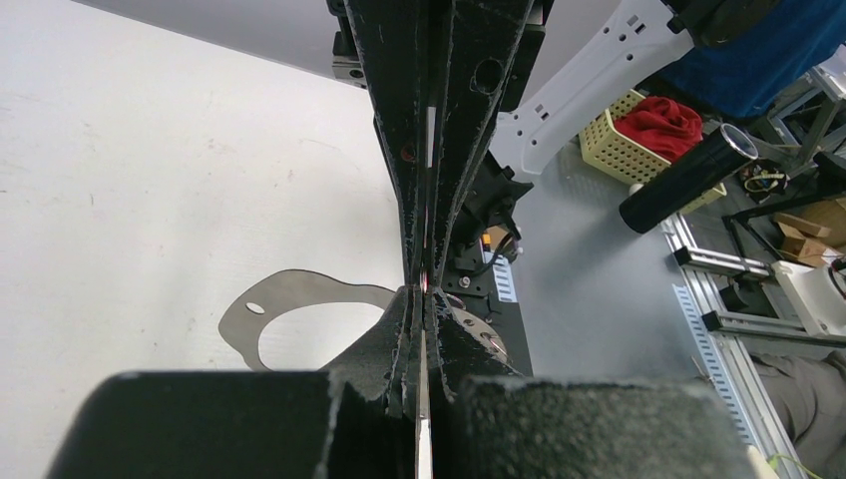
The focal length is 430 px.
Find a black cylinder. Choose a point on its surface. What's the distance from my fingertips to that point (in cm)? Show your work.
Where the fingertips would meet: pixel (424, 296), depth ≈ 14.9 cm
Black cylinder: pixel (717, 157), depth ≈ 64.0 cm
Forward = object depth - fingertip depth = 64.0 - 14.9 = 49.1 cm
Right of the fingertips ≈ 43.2 cm
Down from the fingertips ≈ -14.6 cm
Distance = √(forward² + right² + down²) = √(49.1² + 43.2² + (-14.6)²) = 67.0 cm
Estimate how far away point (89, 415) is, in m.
0.032
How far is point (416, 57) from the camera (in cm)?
12.2
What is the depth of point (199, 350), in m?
0.384
